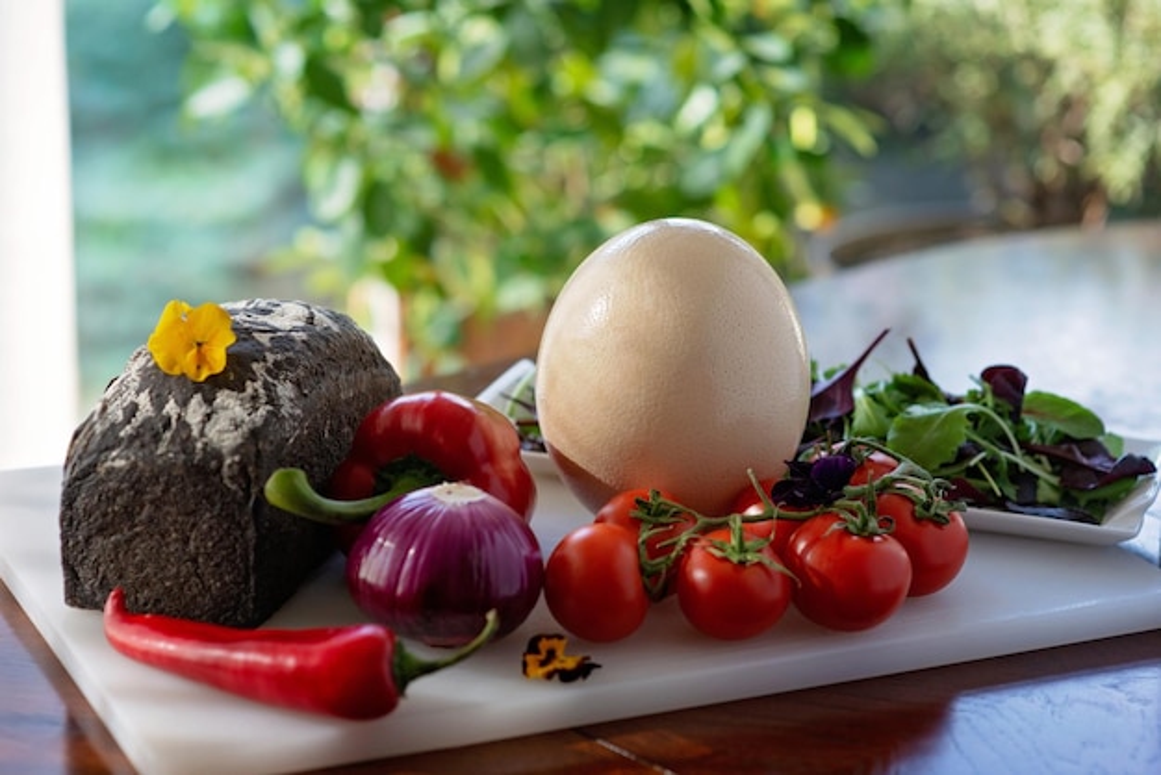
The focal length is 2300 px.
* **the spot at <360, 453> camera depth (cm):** 105.6
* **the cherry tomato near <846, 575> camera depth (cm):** 96.7
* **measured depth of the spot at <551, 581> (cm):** 97.5
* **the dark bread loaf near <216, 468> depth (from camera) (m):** 0.983
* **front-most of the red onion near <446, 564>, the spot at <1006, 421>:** red onion near <446, 564>
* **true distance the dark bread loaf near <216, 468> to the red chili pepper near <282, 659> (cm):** 10.8
